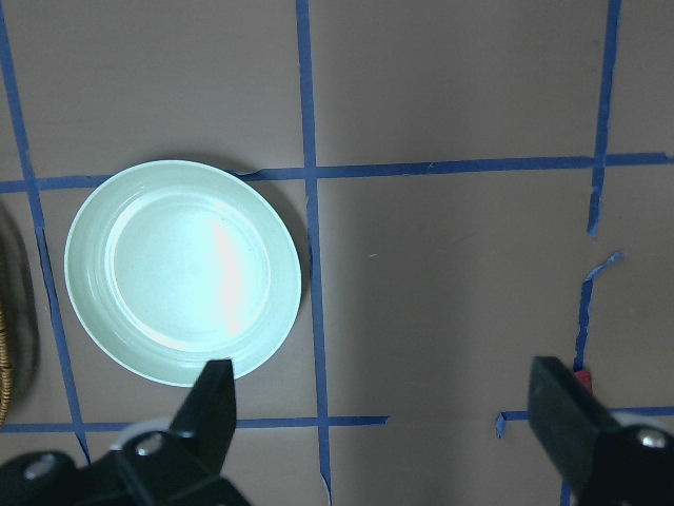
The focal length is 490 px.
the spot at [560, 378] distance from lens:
12.9 cm
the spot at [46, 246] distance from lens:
42.8 cm
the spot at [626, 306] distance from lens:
43.3 cm
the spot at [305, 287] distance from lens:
43.3 cm
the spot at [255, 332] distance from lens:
43.6 cm
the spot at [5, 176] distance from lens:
41.4 cm
